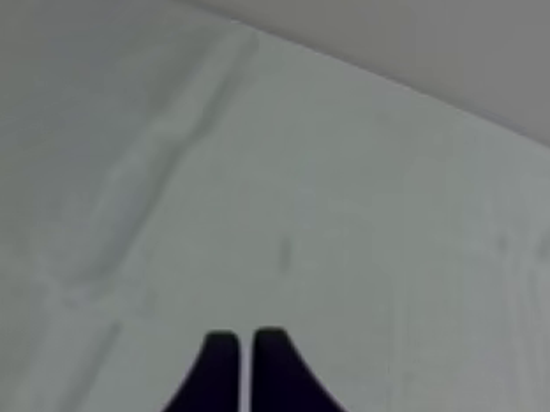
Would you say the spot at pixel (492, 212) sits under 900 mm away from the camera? yes
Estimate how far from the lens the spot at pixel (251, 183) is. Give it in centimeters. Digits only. 44.6
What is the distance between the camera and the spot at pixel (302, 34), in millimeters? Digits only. 609
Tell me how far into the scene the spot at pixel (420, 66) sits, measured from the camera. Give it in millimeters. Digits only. 603
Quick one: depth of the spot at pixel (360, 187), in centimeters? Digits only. 47.7
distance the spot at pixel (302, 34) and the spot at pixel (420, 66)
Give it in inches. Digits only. 4.4
